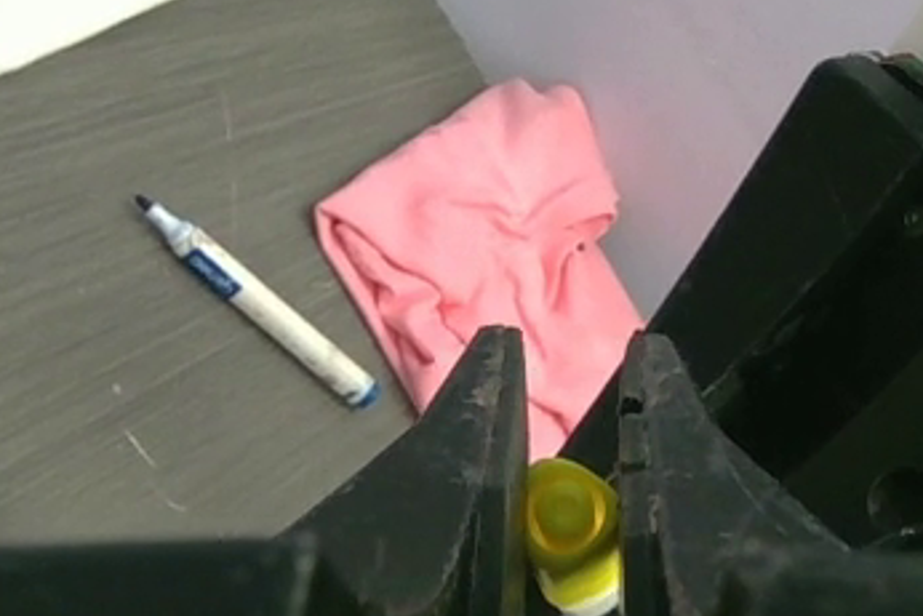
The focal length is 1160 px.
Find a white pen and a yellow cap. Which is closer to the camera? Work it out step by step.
White pen: pixel (241, 292), depth ≈ 50.4 cm
Yellow cap: pixel (572, 532), depth ≈ 11.7 cm
Depths: 11.7 < 50.4
Answer: yellow cap
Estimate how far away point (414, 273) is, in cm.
58.5
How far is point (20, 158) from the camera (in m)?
0.457
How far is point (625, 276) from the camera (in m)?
0.803
